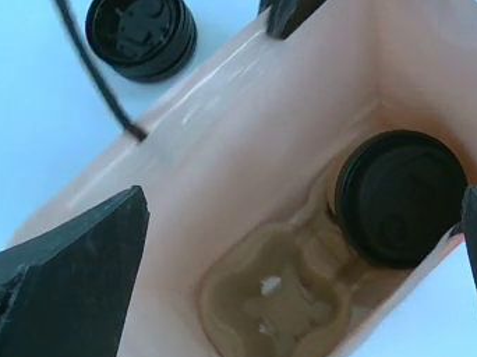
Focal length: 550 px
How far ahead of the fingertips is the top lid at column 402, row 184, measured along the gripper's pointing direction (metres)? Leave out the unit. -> 0.115
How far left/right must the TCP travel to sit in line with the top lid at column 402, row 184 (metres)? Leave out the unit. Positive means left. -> -0.062
